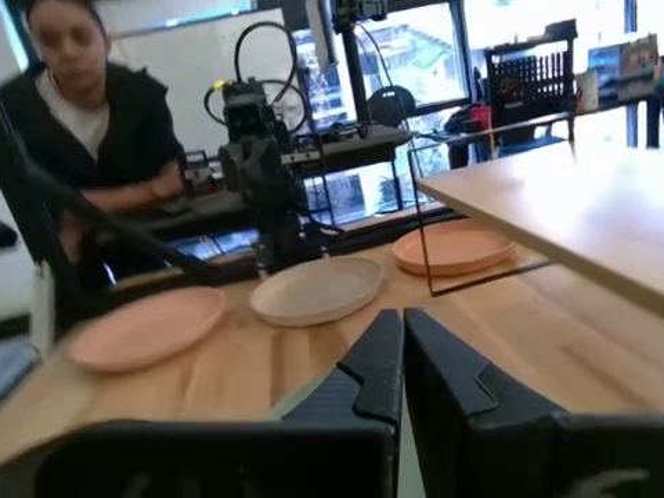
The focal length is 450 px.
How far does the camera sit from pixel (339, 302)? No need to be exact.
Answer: 59 centimeters
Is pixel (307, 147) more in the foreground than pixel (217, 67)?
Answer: yes
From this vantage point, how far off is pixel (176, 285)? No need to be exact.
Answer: 77 centimeters
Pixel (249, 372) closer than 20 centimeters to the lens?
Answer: no
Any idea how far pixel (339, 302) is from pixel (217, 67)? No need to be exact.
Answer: 249 centimeters
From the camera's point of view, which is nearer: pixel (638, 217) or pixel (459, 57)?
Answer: pixel (638, 217)
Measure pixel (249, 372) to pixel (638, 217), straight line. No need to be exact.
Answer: 38 centimeters
